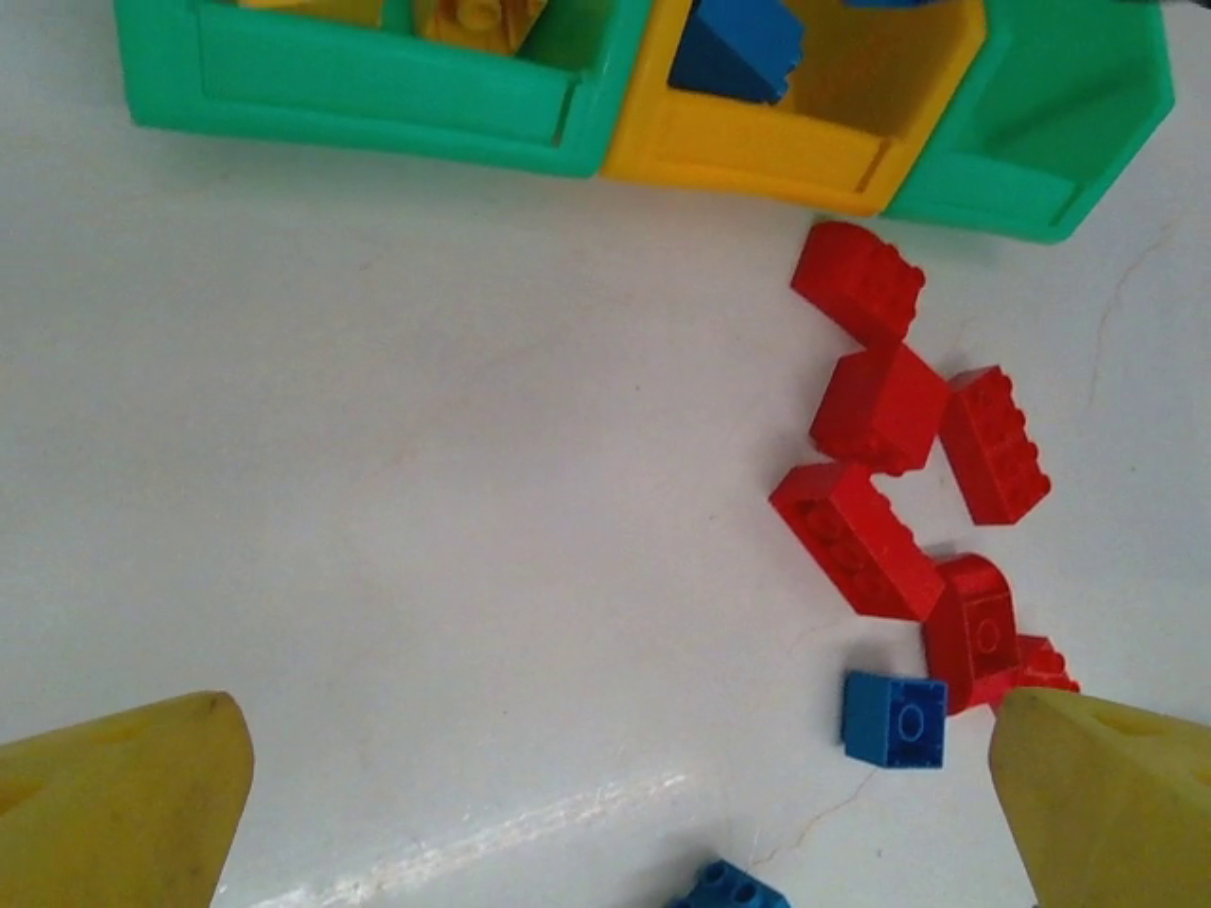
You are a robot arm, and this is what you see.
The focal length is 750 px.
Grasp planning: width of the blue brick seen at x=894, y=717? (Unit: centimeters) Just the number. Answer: 3.8
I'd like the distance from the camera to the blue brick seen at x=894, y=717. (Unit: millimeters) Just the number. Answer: 271
